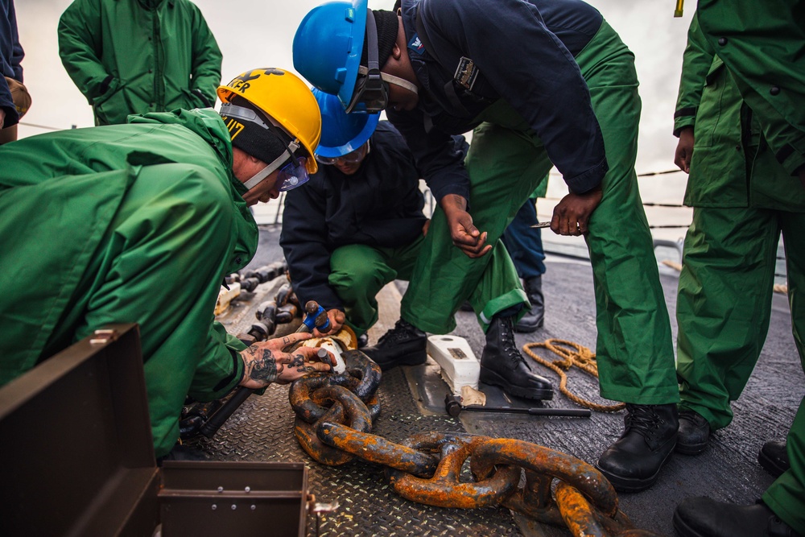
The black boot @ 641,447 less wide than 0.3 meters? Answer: yes
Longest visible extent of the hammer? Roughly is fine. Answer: 0.4 meters
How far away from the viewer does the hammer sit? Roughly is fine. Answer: 1.4 meters
